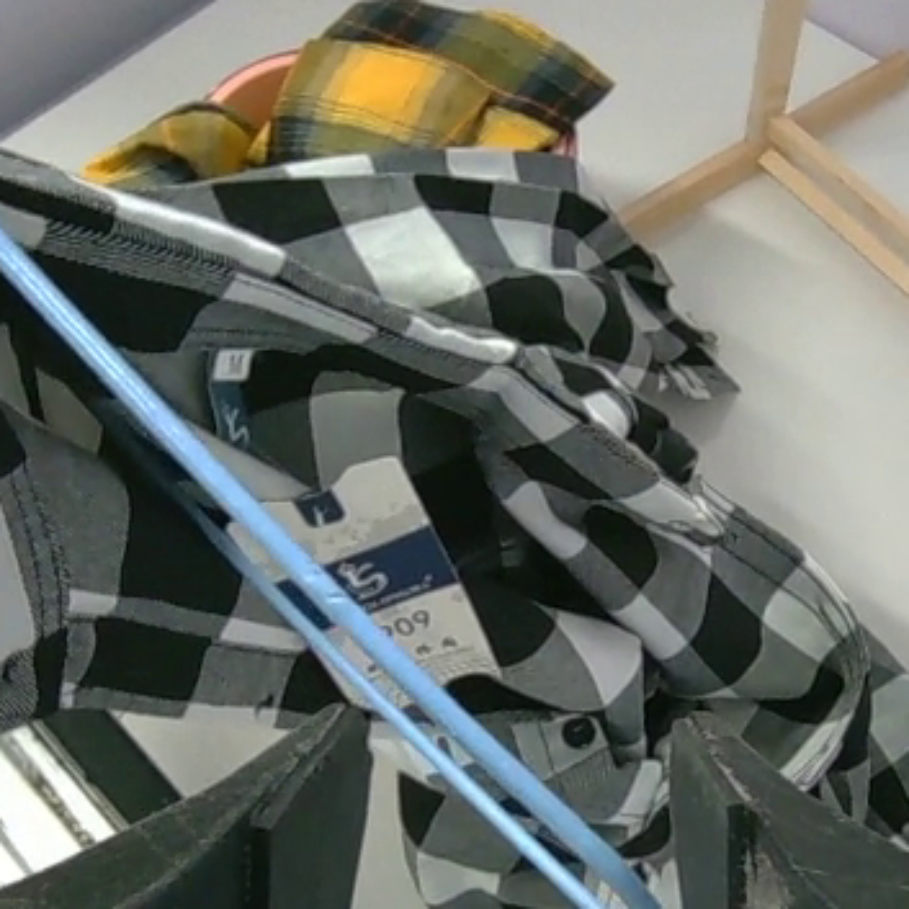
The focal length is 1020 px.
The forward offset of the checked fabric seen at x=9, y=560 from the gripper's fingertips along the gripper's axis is 5.2 cm.
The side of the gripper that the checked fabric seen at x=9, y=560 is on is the left.
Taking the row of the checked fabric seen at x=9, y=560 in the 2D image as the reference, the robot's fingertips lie below it.
